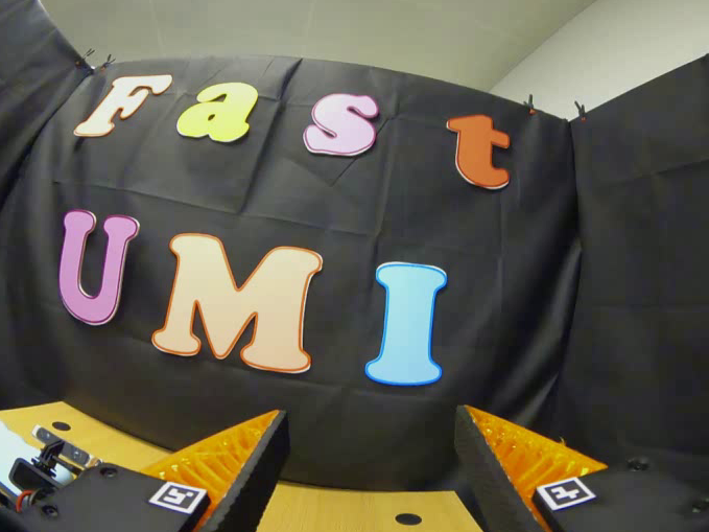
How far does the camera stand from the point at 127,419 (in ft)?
1.91

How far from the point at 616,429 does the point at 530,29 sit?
2.27m

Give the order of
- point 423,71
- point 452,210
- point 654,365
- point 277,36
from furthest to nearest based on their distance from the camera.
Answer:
point 423,71 → point 277,36 → point 452,210 → point 654,365

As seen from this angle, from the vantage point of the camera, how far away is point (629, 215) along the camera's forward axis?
0.65 meters

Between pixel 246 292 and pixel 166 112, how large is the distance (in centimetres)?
66.0

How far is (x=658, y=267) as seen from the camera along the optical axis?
1.747ft

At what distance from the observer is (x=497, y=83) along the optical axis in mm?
1954

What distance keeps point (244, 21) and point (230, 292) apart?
220.7 centimetres

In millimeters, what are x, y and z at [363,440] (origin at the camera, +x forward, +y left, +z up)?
(645, -14, -436)

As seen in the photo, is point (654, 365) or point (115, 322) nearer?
point (654, 365)

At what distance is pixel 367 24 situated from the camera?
1607 millimetres

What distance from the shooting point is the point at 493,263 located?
0.78 meters

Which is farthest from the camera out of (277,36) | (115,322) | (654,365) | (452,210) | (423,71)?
(423,71)

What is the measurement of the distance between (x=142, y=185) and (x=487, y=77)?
92.66 inches

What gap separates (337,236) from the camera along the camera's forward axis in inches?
29.31

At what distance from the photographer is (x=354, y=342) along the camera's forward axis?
0.69 metres

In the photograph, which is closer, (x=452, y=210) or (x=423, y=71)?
(x=452, y=210)

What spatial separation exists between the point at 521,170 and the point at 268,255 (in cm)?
75.1

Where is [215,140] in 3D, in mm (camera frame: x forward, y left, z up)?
(763, 367, 366)

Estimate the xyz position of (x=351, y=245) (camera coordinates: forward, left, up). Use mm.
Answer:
(744, 7, 53)

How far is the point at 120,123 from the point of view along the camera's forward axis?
0.74 meters

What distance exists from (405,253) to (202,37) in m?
2.46

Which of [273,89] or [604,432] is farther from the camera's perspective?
[273,89]
